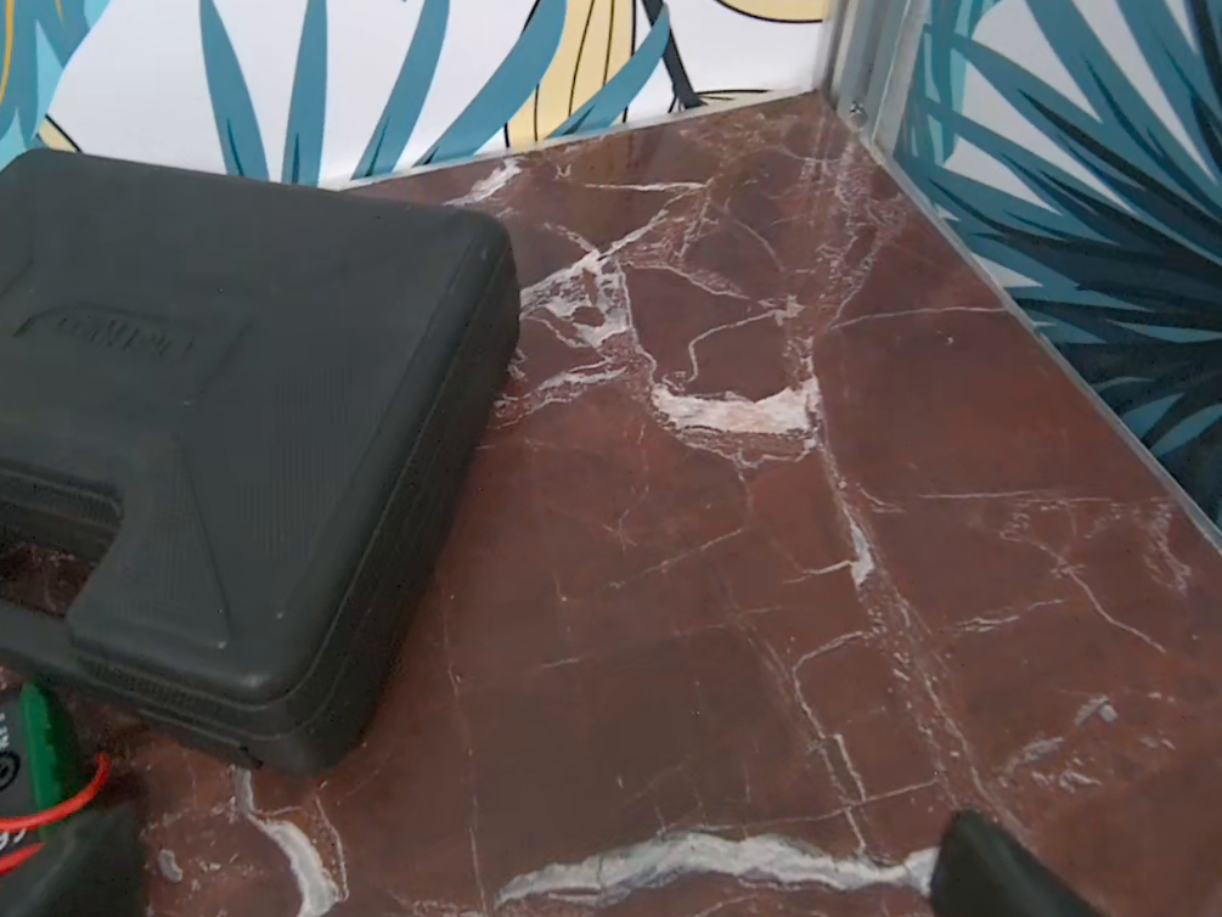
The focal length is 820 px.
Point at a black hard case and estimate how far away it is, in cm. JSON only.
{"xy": [174, 377], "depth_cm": 26.4}
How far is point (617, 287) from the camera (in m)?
0.37
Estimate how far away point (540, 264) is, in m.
0.39
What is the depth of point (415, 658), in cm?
26.9
